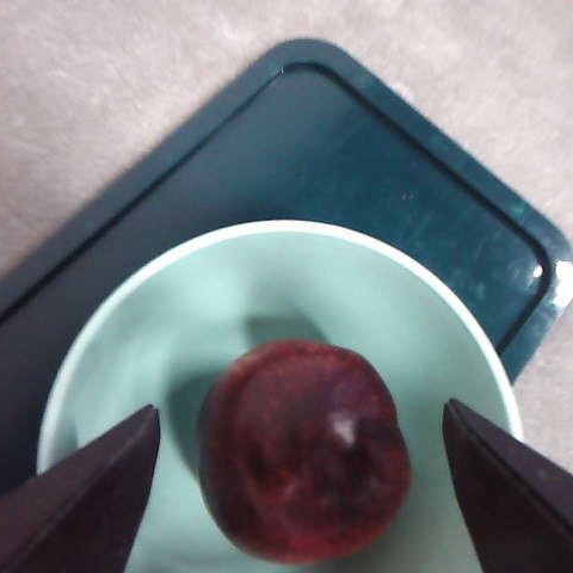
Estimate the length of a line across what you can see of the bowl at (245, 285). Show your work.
True size: about 12.0 cm
Opposite edges: (49, 396), (512, 396)
Size in the image = 512 - 49 = 463 px
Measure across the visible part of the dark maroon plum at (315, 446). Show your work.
True size: about 5.5 cm
Opposite edges: (199, 475), (397, 426)
Size in the image = sqrt((397 - 199)^2 + (475 - 426)^2) = 204 px
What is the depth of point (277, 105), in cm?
22.9
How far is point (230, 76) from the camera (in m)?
0.23
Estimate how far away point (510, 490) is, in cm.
9.0
